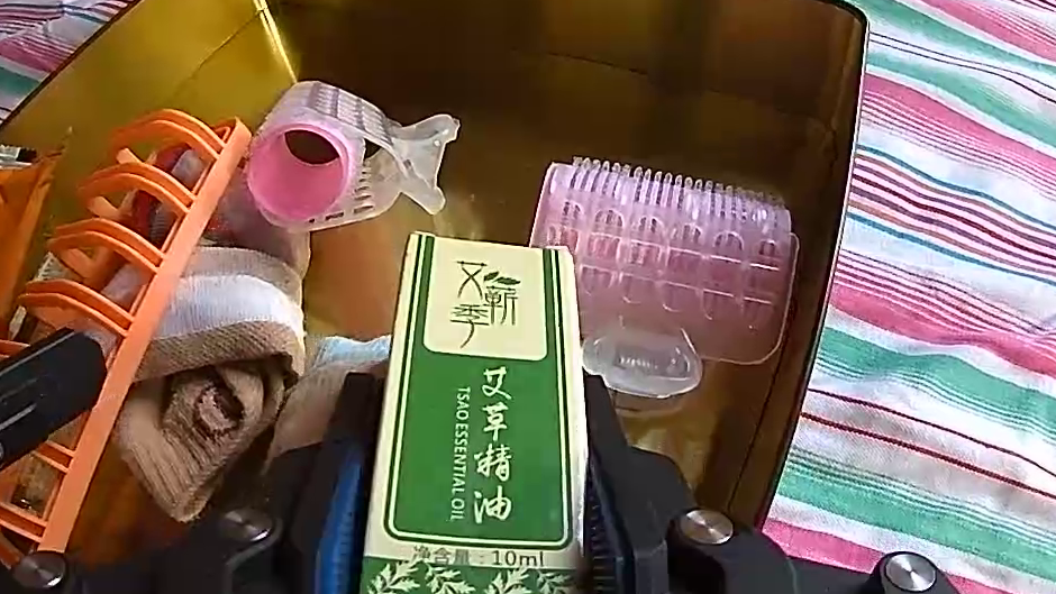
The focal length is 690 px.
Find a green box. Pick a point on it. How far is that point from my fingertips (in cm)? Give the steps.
Where the fingertips would meet: pixel (473, 404), depth ~ 12.9 cm
Green box: pixel (472, 536), depth ~ 8.6 cm
Forward = object depth - fingertip depth = 8.6 - 12.9 = -4.3 cm
Right of the fingertips ~ -0.1 cm
Down from the fingertips ~ 0.7 cm
Distance = sqrt(forward**2 + right**2 + down**2) = sqrt((-4.3)**2 + (-0.1)**2 + 0.7**2) = 4.4 cm
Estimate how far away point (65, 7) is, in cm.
40.2
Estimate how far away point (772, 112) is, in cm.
22.3
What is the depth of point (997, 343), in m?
0.159
